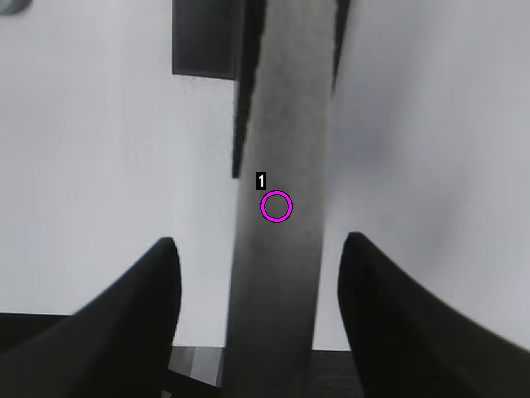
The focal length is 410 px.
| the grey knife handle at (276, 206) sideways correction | 0.2 centimetres right. |
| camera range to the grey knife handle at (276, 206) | 7.2 centimetres. |
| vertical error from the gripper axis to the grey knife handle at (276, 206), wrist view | 4.0 centimetres up. |
